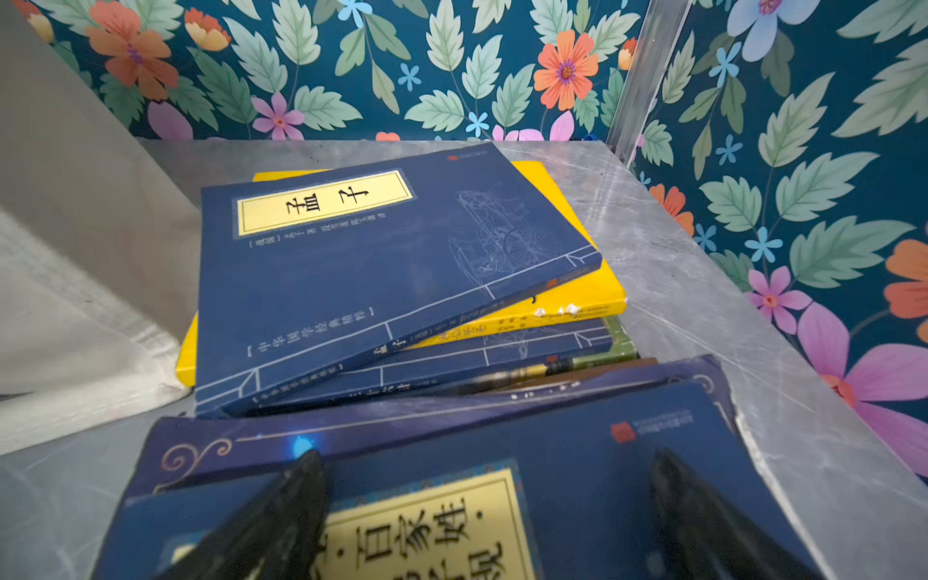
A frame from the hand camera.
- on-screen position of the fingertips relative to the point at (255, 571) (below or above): above
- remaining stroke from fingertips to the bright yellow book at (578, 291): 90 millimetres
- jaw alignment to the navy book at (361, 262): left 60 millimetres, up 23 millimetres
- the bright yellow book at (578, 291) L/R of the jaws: right
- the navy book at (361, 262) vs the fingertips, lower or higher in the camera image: higher
